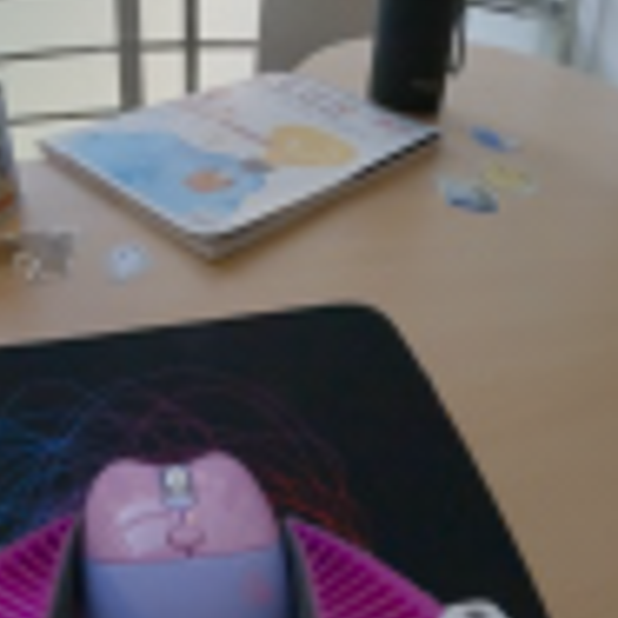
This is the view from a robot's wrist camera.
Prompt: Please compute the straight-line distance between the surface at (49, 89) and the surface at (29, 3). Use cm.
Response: 28.9 centimetres

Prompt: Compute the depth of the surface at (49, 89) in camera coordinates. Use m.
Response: 1.559 metres

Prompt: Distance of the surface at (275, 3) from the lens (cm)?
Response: 113.2 centimetres

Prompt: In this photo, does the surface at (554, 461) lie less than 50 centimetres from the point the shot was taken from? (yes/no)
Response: yes

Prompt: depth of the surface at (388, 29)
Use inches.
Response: 20.4 inches

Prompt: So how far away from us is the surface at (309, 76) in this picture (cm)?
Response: 59.0 centimetres

